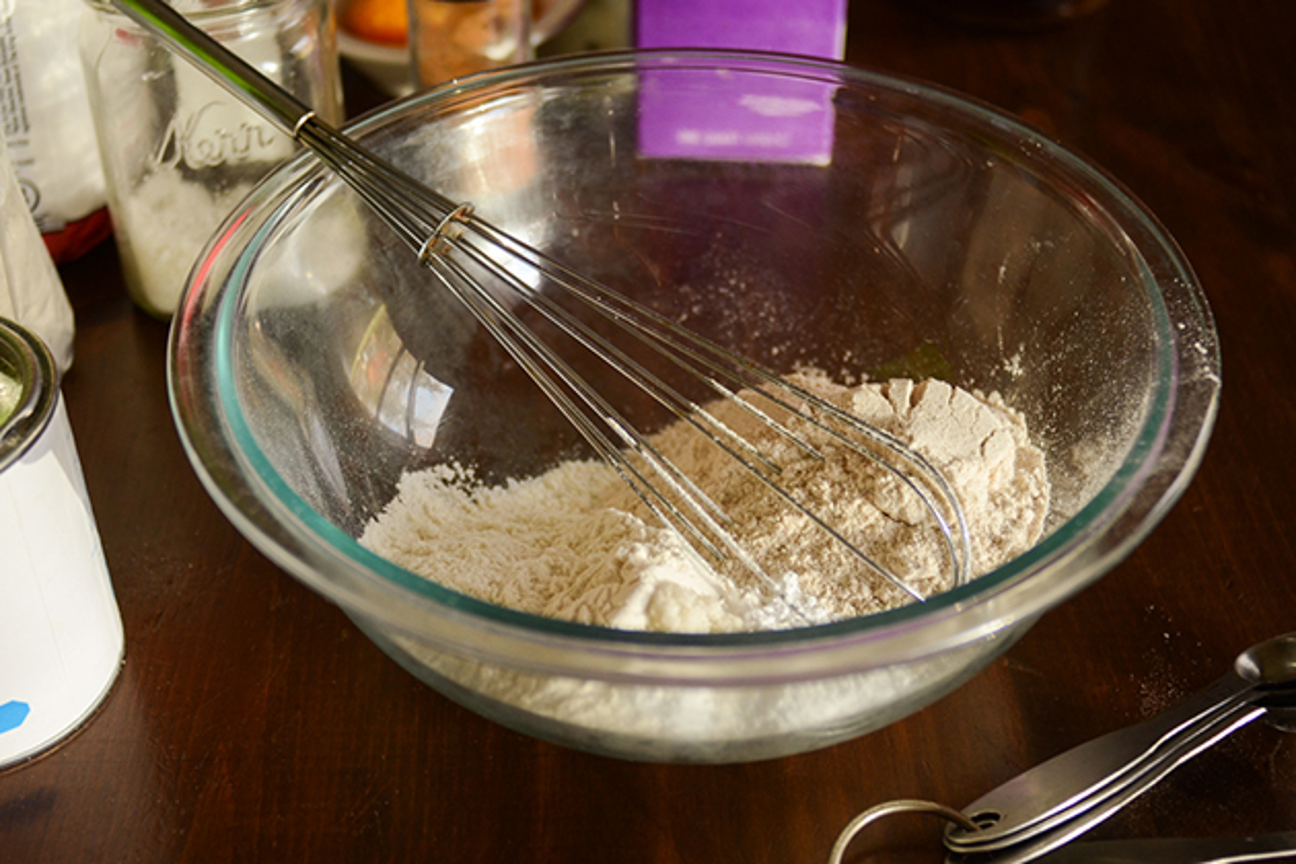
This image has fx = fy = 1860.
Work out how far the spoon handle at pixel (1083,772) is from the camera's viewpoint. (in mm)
About 399mm
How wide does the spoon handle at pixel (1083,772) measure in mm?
About 11mm
